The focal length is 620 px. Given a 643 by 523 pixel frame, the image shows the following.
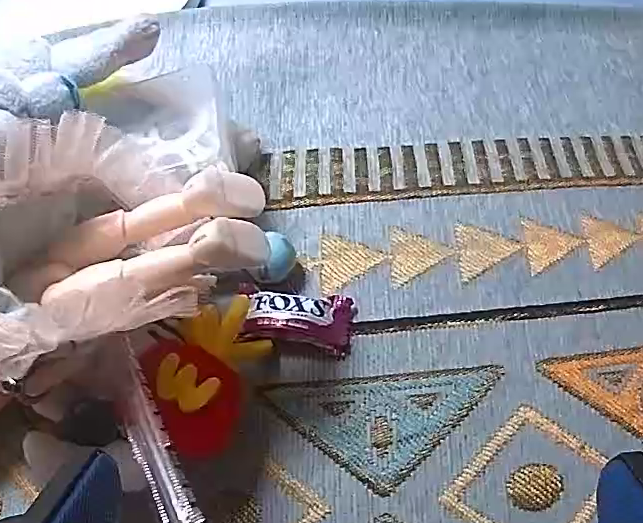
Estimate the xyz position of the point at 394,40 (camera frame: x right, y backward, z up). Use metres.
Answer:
(0.037, -0.303, 0.114)

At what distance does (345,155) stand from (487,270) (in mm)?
81

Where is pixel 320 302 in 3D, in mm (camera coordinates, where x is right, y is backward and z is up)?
(0, -222, -15)

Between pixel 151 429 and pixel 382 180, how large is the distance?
144 millimetres

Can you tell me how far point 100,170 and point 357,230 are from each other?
4.22 inches

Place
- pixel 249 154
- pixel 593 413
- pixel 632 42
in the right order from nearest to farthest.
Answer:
pixel 593 413, pixel 249 154, pixel 632 42

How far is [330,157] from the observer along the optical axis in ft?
0.875

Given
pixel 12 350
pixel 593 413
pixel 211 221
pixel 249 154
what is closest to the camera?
pixel 12 350

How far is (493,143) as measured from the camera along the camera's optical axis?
265mm

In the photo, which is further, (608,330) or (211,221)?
(608,330)

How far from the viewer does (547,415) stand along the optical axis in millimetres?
197

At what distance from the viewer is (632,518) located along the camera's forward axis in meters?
0.090

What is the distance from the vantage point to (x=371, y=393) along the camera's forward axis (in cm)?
20.8

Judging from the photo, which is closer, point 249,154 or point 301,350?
point 301,350

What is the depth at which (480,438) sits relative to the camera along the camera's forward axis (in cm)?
19.5

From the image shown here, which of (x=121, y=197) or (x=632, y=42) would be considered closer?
(x=121, y=197)

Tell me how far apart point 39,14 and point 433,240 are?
29.0cm

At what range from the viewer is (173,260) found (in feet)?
0.537

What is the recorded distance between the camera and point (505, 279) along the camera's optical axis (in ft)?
0.746

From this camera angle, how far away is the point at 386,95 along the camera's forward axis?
286mm

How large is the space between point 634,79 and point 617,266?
0.400 feet

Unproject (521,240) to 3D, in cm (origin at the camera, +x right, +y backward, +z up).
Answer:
(7.9, -23.6, 0.9)

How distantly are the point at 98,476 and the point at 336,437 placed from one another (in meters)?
0.113
